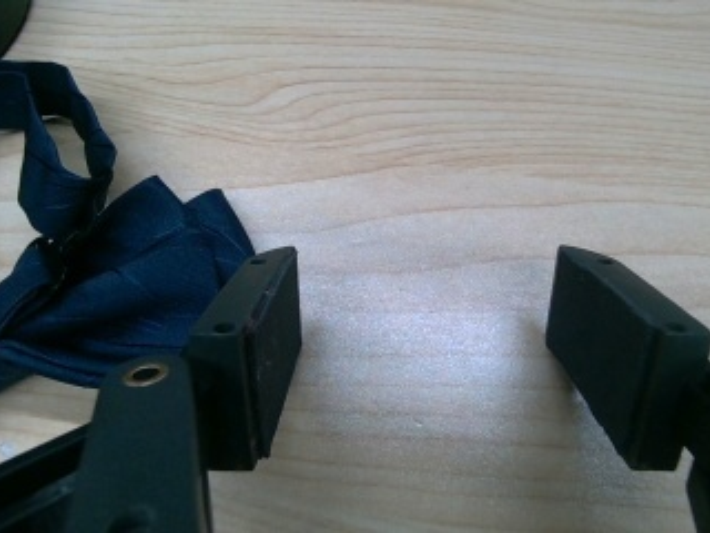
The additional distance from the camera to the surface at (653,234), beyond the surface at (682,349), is 5.6cm.
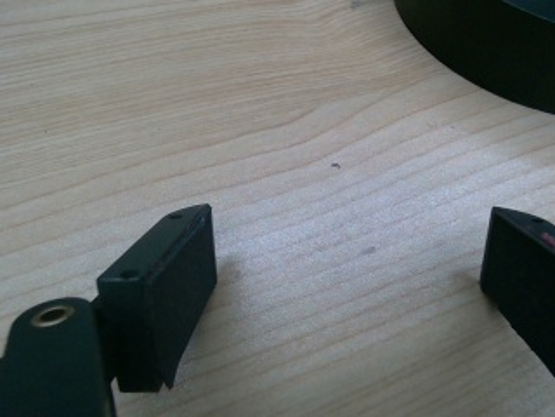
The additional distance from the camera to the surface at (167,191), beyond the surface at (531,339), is 5.7cm.
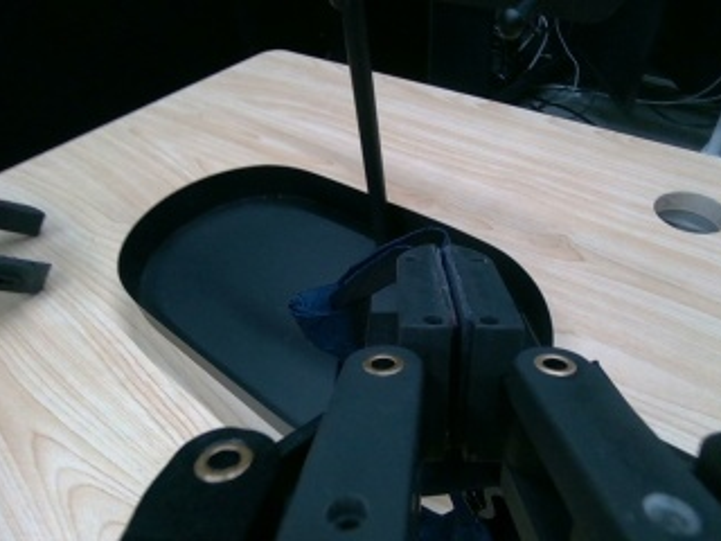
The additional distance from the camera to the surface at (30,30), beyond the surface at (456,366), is 73.1cm.
